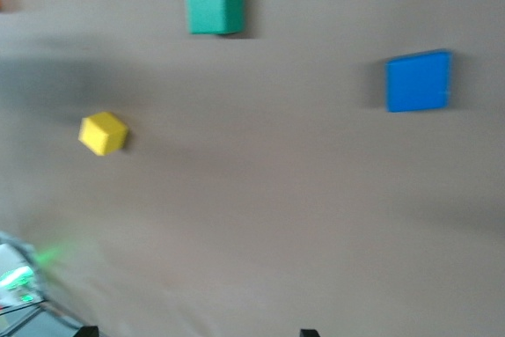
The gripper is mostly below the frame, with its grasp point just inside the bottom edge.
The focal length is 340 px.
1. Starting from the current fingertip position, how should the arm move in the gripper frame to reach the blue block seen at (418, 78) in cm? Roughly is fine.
right by 19, then up by 17, then forward by 17
